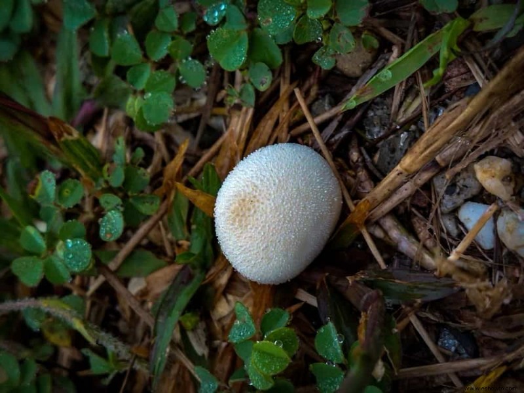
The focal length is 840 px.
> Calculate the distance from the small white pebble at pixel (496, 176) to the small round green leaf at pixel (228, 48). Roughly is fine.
3 inches
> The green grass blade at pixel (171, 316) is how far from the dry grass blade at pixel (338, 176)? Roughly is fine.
2 inches
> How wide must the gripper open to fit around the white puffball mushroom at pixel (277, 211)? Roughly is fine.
1 inch
